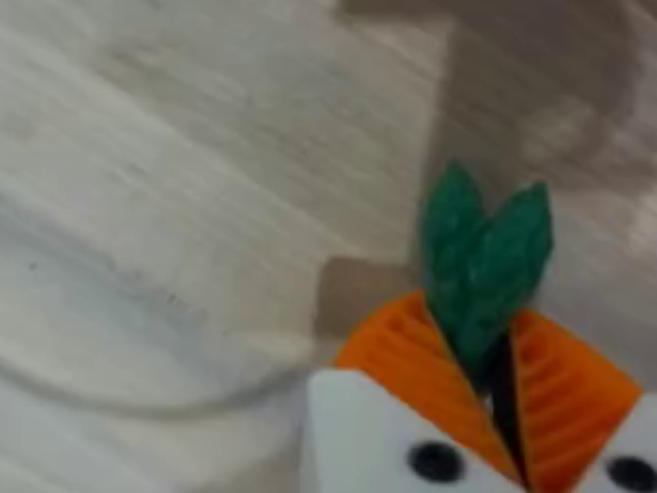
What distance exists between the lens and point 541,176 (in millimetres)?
200

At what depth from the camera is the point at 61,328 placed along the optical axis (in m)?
0.221

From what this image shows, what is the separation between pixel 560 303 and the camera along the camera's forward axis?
214 mm

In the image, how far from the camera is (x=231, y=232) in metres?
0.208

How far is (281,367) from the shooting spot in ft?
0.736

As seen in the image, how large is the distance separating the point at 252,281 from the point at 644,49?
0.399 ft

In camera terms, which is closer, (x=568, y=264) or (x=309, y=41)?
(x=309, y=41)

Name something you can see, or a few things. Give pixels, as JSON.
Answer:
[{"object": "dark green vegetable", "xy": [486, 254]}]

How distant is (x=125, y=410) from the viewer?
23.1 centimetres

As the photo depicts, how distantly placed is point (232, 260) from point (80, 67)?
2.67 inches

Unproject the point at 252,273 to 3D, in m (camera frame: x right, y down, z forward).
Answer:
(-0.023, 0.008, 0.212)

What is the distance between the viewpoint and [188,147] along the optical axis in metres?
0.199

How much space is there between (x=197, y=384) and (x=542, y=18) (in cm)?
14.6

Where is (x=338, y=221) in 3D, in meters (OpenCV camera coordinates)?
(0.003, -0.007, 0.206)

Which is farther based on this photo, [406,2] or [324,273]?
[324,273]

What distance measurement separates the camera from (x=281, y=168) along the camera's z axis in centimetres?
20.1
